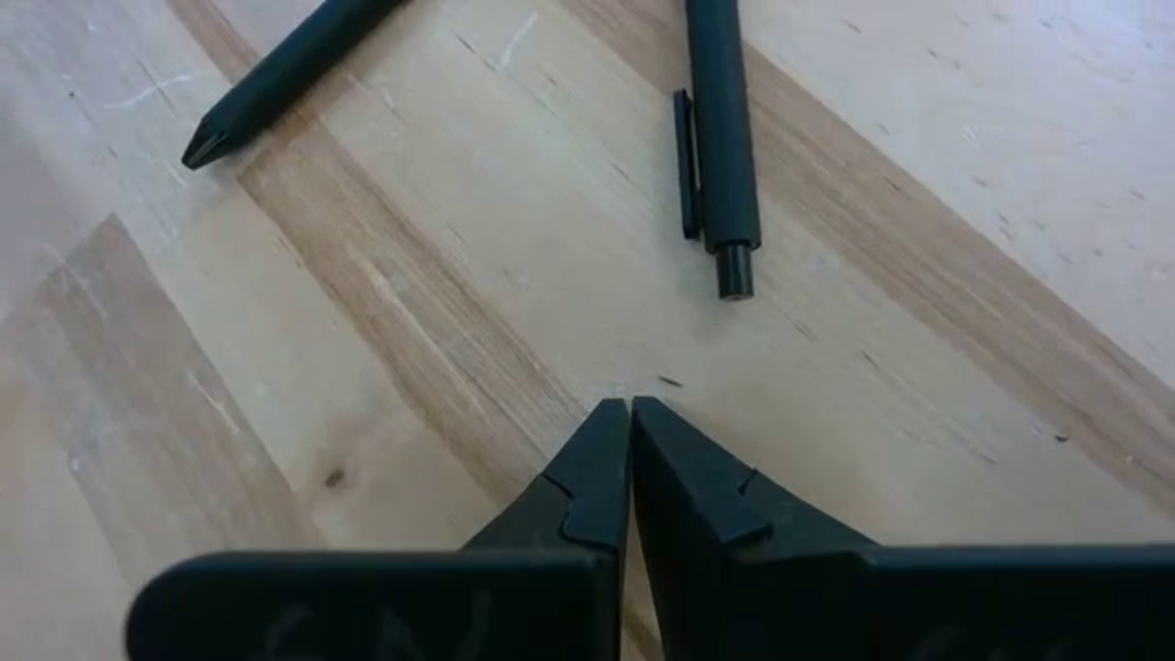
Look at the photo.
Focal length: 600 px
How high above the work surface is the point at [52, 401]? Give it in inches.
Its height is 0.0 in.
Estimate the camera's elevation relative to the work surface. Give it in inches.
The camera is at 4.5 in.
